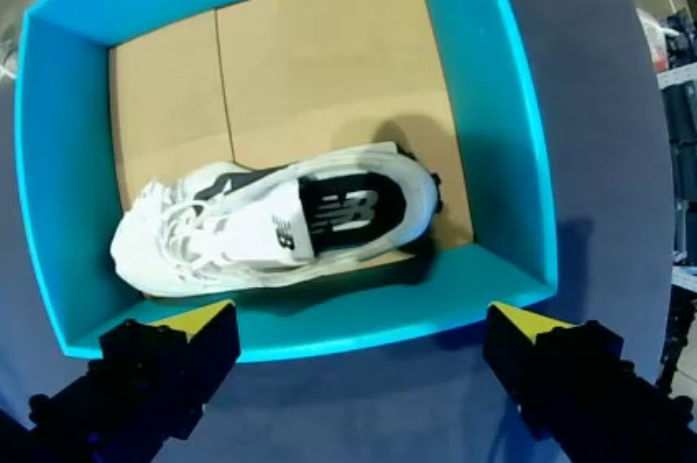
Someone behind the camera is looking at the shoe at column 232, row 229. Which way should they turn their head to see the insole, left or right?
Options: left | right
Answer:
right
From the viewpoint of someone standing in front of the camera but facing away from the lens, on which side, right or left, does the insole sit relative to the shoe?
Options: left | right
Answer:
right
